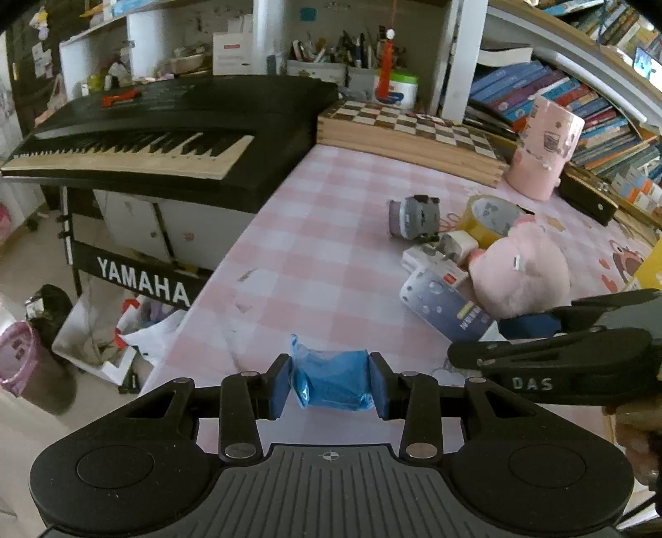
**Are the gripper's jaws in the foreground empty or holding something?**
They are holding a small blue packet.

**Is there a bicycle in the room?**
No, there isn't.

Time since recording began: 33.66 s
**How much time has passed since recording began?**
33.66 s

**Compare the tape roll at (490, 217) with the point at (250, 383): which one is closer to the camera?**
The point at (250, 383), by the look of it.

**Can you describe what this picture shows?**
A gripper holds a small blue packet over a table with a pink checked cover, with a plush toy, a pink cup and other items on it, and a Yamaha keyboard and bookshelves behind.

